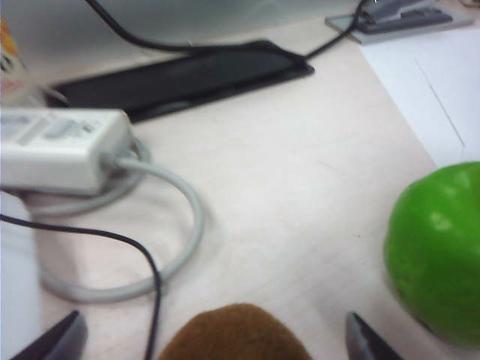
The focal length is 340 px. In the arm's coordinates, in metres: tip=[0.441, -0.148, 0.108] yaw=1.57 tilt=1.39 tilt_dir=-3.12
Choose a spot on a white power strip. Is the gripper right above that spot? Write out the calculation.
White power strip: at (64, 146)
Spot straight below the gripper: (222, 355)
Gap right in the image ≈ -0.104 m
Gap up in the image ≈ 0.121 m
Image right, in the arm's axes = (cos(yaw), sin(yaw)) = (cos(1.57), sin(1.57)) = (0.001, 1.000)
Image up, in the arm's axes = (-sin(yaw), cos(yaw)) = (-1.000, 0.001)
Move = gap right × image right + gap up × image up = -0.104 × (0.001, 1.000) + 0.121 × (-1.000, 0.001) = (-0.121, -0.104) m
Target = tip + move = (0.441, -0.148) + (-0.121, -0.104) = (0.320, -0.252) m
Distance to move = √((-0.121)² + (-0.104)²) = 0.160 m
Lined up (within 0.02 m)? 0.160 ≥ 0.02, so no
